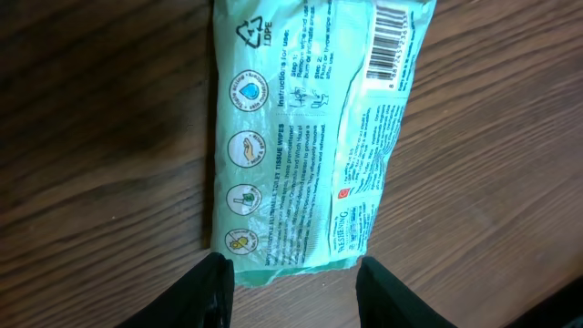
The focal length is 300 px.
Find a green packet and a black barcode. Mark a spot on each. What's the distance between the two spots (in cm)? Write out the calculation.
Green packet: pixel (316, 56), depth ≈ 9.4 cm
Black barcode: pixel (392, 17), depth ≈ 9.8 cm
Gap across the image ≈ 2.9 cm
Depth gap = 9.8 − 9.4 = 0.4 cm
Total distance = √(gap across the image² + depth gap²) = √(2.9² + 0.4²) = 2.9 cm
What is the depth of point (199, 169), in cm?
11.9
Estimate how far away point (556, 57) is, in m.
0.168
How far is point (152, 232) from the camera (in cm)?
12.4
